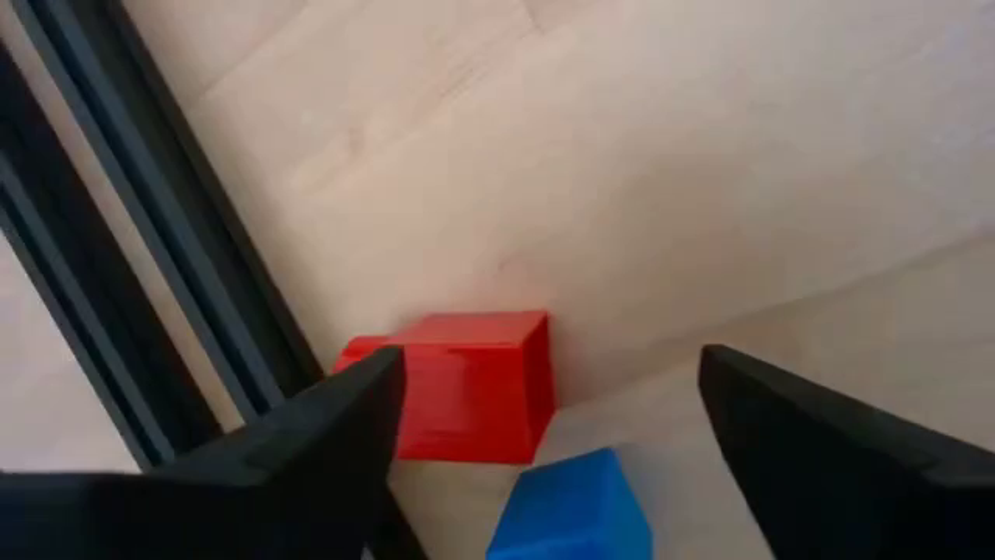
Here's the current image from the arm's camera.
If pixels are streamed from the bottom row upward, does the red block @ <459, 386> arrive after the blue block @ <560, 506>? Answer in JSON.
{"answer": "yes"}
If the screen darkens row by row starting at the top, which of the blue block @ <560, 506> or the red block @ <459, 386> goes dark first? Answer in JSON.
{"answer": "the red block"}
